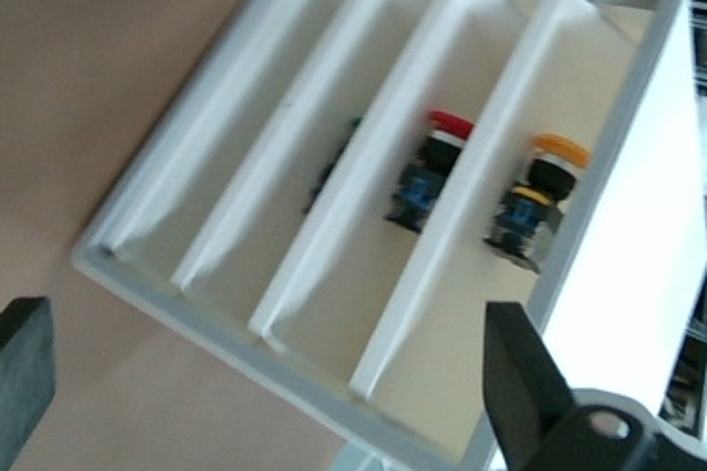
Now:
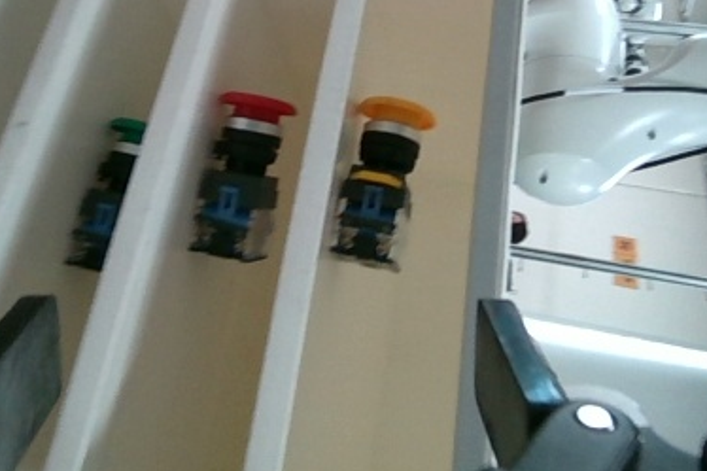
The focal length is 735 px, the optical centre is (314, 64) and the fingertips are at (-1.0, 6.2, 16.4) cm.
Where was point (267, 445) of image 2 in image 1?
[375, 355]
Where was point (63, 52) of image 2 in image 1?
[325, 62]
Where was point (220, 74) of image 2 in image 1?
[433, 96]
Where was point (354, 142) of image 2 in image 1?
[521, 165]
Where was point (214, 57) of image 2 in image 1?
[428, 83]
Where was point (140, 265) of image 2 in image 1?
[336, 216]
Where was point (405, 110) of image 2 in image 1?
[569, 149]
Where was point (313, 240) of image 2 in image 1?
[448, 224]
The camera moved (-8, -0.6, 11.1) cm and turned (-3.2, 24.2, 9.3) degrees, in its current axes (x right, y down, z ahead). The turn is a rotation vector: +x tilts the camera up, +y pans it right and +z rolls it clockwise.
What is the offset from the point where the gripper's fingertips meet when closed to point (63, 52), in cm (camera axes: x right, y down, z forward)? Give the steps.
Match in image 1: (325, 62)
Lens distortion: small
With the camera's turn undone = (325, 62) rotated by (3.2, -24.2, -9.3) degrees = (-6, 44)
Shift in x = -6 - 63 = -69 px
Pixels from centre = -6 - 314 = -320 px
Depth = (focal length × move right - pixels from centre × move ahead) / shift = (735 × (-8) - (-320) × 11.1) / (-69) = (-5880 - (-3552)) / (-69) = -2328 / (-69) = 33.7 cm
Right of the camera = (x - centre x) × depth / focal length = (63 - 314) × 33.7 / 735 = -11.5 cm
Down from the camera = (y - centre y) × depth / focal length = (52 - 64) × 33.7 / 735 = -0.6 cm
Offset = (right, down, depth) - fingertips = (-11.5, -0.6, 33.7) - (-1.0, 6.2, 16.4) = (-10.5, -6.8, 17.3) cm
Would closing now pinch that exact spot? no
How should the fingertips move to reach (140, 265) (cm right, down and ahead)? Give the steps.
Match in image 1: (336, 216)
Lens distortion: small
With the camera's turn undone = (336, 216) rotated by (3.2, -24.2, -9.3) degrees = (36, 203)
Shift in x = 36 - 140 = -104 px
Pixels from centre = 36 - 314 = -278 px
Depth = (focal length × move right - pixels from centre × move ahead) / shift = (735 × (-8) - (-278) × 11.1) / (-104) = (-5880 - (-3085.8)) / (-104) = -2794.2 / (-104) = 26.9 cm
Right of the camera = (x - centre x) × depth / focal length = (140 - 314) × 26.9 / 735 = -6.4 cm
Down from the camera = (y - centre y) × depth / focal length = (265 - 64) × 26.9 / 735 = 7.4 cm
Offset = (right, down, depth) - fingertips = (-6.4, 7.4, 26.9) - (-1.0, 6.2, 16.4) = (-5.4, 1.2, 10.5) cm
Would closing now pinch that exact spot? no
